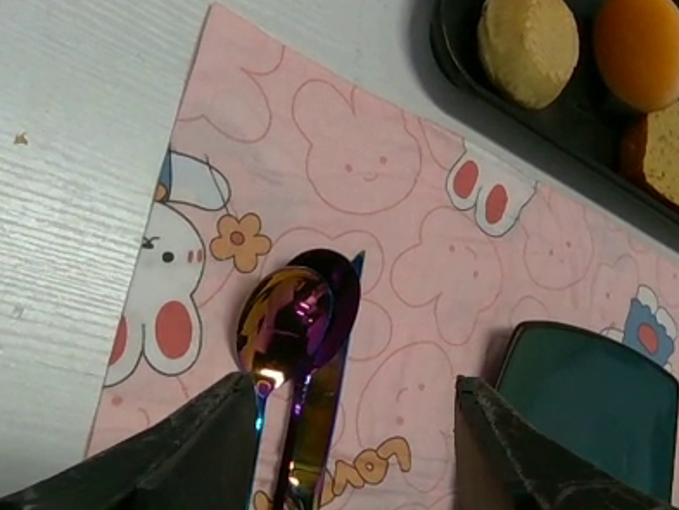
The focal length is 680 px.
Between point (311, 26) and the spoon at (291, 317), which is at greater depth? Point (311, 26)
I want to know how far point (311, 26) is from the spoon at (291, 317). 14.4 cm
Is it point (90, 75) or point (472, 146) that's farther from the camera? Point (472, 146)
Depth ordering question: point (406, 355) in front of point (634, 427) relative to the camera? Yes
